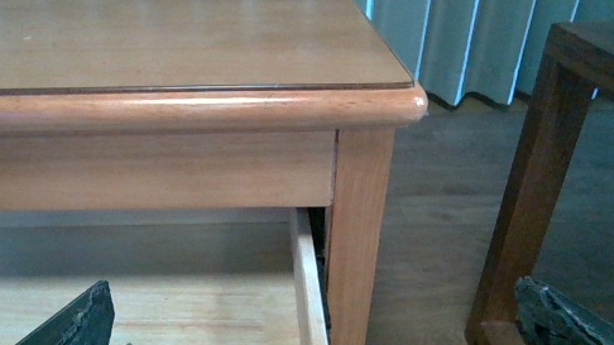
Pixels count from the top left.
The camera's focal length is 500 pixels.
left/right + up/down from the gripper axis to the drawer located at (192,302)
7.4 centimetres to the left and 23.5 centimetres down.
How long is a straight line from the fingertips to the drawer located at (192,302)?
Around 34.7 centimetres.
